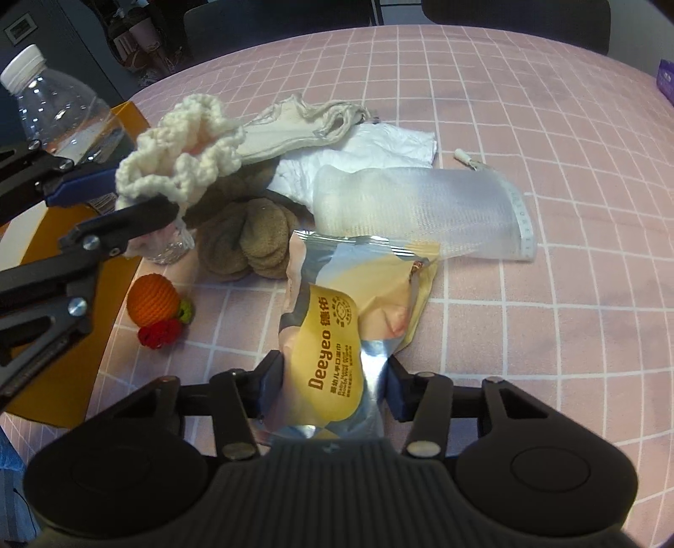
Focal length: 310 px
The range from the camera to pixel (447,35) is 0.363m.
Pixel (320,217) and the wipes packet at (337,321) sit about 0.106m from each other.
The depth of the pink checked table at (548,105) is 0.255m.
Pixel (394,94) is farther from the camera than the brown cloths at (249,236) by 0.106m.
Measured in 3D, the distance from the orange crochet toy at (154,299) to the pink checked table at (548,105) is 0.428m.
The distance from the camera to the orange crochet toy at (154,299) comes out to 0.195m.
Seen from the camera, the pink-checked counter at (548,126) lies at a depth of 0.241m.
